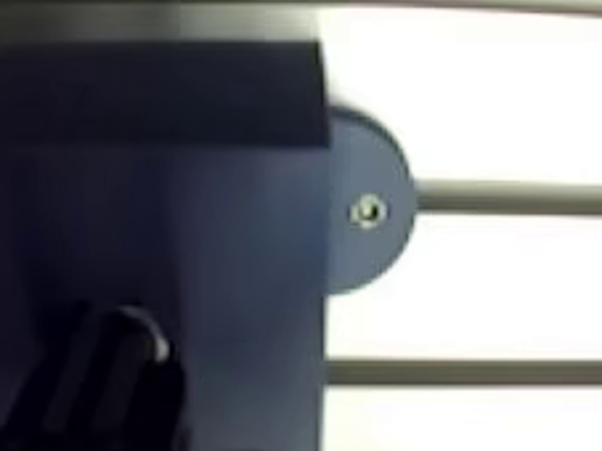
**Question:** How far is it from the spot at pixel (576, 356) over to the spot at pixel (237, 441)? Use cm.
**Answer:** around 11.4 centimetres

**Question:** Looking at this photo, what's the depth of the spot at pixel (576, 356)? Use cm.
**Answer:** around 26.0 centimetres

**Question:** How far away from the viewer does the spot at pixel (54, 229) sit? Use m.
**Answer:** around 0.167 metres

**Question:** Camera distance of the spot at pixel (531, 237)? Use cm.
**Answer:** around 24.6 centimetres

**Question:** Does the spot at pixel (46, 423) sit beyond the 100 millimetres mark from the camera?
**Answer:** yes

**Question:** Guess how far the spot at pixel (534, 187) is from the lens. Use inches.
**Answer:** around 9.7 inches

